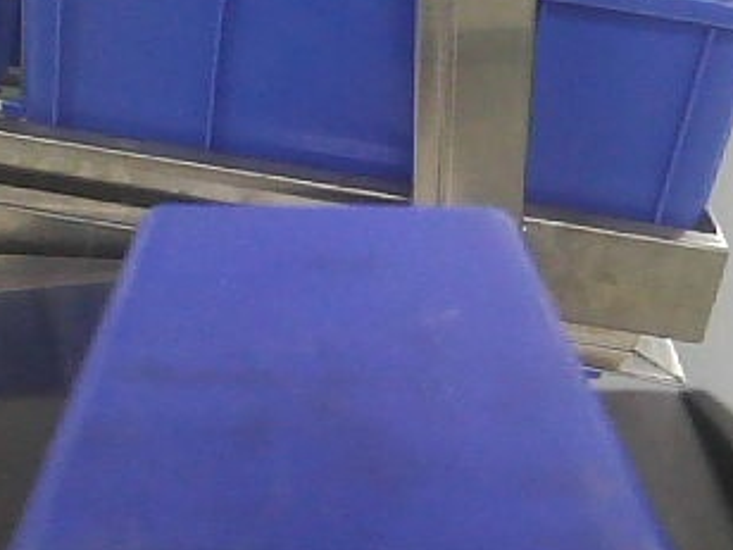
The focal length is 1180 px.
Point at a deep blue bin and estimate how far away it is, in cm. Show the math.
Position in the image: (339, 525)
Opposite edges: (39, 485), (636, 485)
Apparent span = 636 - 39 = 597 px
Real span ≈ 3.8 cm
Depth = focal length * real span / apparent span = 1180 * 3.8 / 597 = 7.5 cm
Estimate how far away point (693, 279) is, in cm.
72.6
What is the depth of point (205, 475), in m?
0.077
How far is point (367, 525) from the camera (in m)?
0.073
